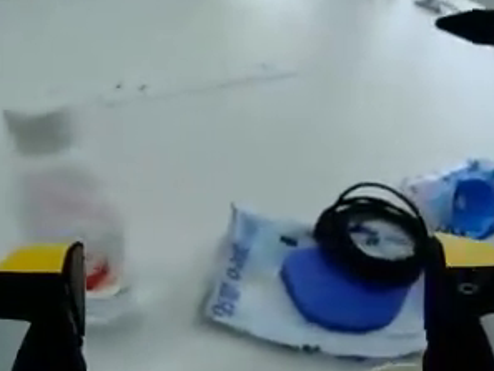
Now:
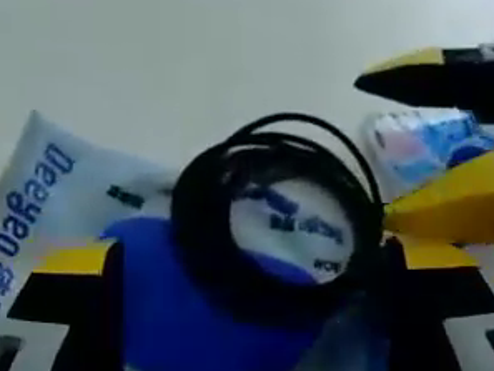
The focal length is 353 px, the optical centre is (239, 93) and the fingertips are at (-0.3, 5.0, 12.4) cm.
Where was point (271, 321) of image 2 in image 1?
[382, 285]
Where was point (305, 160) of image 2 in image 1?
[374, 208]
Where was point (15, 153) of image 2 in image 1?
[230, 224]
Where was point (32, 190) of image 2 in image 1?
[242, 242]
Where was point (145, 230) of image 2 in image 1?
[305, 254]
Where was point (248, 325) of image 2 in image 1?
[371, 289]
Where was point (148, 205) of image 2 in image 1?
[300, 243]
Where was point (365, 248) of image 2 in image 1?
[420, 243]
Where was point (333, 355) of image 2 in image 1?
[417, 302]
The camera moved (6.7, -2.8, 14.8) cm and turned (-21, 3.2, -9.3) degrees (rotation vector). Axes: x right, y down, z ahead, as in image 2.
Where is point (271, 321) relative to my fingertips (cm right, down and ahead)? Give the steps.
Same point in image 1: (382, 285)
Lens distortion: too large to triangulate
Estimated depth ≈ 13.4 cm
Right of the camera ≈ 1.5 cm
Down from the camera ≈ 10.2 cm
Offset = (right, down, depth) - fingertips = (1.5, 10.2, 13.4) - (-0.3, 5.0, 12.4) = (1.8, 5.2, 1.0) cm
Is that point where the fingertips would close? no
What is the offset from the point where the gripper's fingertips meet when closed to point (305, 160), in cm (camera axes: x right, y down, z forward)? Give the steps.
Same point in image 1: (374, 208)
Lens distortion: too large to triangulate
Estimated depth ≈ 19.1 cm
Right of the camera = (x - centre x) * depth / focal length = (305 - 239) * 19.1 / 353 = 3.6 cm
Down from the camera = (y - centre y) * depth / focal length = (160 - 93) * 19.1 / 353 = 3.6 cm
Offset = (right, down, depth) - fingertips = (3.6, 3.6, 19.1) - (-0.3, 5.0, 12.4) = (3.9, -1.4, 6.7) cm
Is that point where the fingertips would close? no
